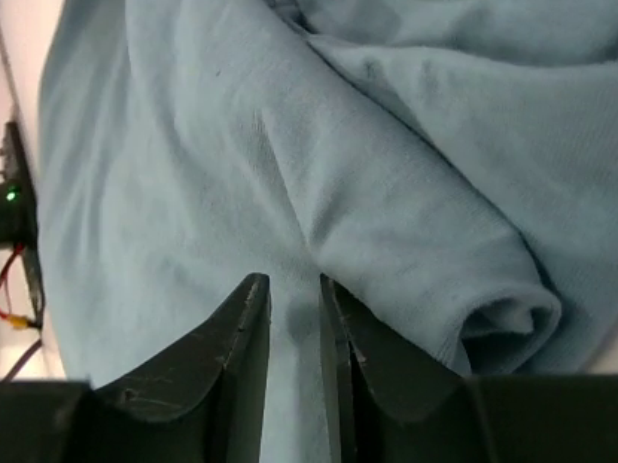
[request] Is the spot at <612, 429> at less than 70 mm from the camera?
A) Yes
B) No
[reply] A
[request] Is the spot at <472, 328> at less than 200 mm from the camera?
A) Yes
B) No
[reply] A
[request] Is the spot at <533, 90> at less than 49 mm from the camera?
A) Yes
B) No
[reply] B
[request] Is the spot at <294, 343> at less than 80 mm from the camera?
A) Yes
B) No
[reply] B
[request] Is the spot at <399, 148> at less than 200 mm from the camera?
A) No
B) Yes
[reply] B
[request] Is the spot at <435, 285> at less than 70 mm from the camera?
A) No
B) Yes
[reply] A
